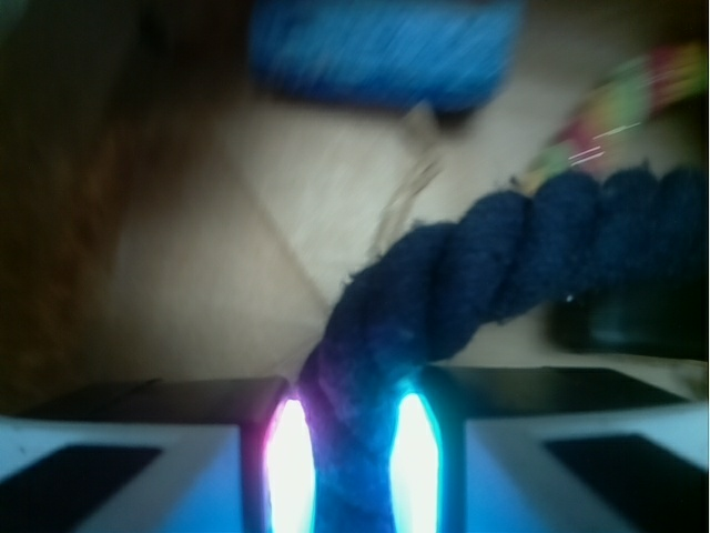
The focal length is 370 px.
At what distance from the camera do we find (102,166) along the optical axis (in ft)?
0.374

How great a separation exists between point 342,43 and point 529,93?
0.063 metres

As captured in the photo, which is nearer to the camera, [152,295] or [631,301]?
[631,301]

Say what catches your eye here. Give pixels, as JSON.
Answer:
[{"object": "blue rope", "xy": [466, 283]}]

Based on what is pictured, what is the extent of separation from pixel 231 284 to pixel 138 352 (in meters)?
0.038

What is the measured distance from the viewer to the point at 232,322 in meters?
0.116

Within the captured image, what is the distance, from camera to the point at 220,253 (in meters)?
0.117

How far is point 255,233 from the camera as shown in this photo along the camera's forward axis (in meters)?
0.116

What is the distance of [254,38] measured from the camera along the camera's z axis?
92 millimetres

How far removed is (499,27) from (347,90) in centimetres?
4.2

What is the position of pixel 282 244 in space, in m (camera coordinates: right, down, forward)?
(-0.017, -0.008, 0.116)

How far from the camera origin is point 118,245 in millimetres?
119

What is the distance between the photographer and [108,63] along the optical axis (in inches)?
3.88

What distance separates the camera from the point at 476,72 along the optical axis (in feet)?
0.302

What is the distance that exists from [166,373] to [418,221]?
93mm

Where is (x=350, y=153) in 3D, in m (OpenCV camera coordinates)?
(0.004, -0.037, 0.115)
